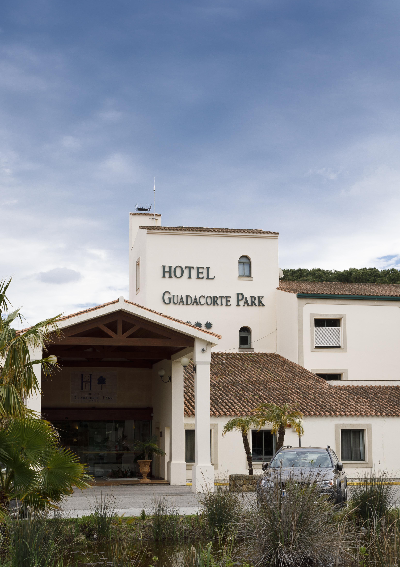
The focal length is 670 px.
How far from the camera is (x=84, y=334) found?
2547cm

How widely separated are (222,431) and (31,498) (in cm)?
1645

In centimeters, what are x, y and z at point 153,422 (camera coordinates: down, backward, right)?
(599, -2882, -202)

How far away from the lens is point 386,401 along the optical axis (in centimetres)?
3005

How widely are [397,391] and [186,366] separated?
9978 millimetres

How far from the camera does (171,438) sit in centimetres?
2444

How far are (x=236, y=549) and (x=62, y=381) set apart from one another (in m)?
19.7

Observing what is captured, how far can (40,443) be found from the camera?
10.5 metres

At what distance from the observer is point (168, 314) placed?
3443 centimetres

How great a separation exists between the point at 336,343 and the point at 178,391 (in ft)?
39.2

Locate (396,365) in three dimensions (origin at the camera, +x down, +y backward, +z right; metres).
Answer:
(4.18, -34.07, 10.00)

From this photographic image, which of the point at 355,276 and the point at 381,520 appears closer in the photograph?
the point at 381,520

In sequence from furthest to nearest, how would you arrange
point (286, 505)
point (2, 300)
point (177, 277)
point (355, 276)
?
point (355, 276), point (177, 277), point (2, 300), point (286, 505)

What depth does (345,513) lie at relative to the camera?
36.2ft

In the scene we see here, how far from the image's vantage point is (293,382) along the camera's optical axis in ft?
99.8

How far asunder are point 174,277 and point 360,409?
11659 mm

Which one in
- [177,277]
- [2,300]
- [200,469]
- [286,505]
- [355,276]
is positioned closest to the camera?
[286,505]

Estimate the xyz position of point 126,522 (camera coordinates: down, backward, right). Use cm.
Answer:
(473, -1317, -146)

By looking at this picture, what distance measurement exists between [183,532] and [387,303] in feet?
77.6

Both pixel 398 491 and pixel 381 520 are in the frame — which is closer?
pixel 381 520

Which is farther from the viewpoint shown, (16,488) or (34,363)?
(34,363)

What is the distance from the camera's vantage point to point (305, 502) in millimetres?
9750

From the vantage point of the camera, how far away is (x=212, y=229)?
35.5m
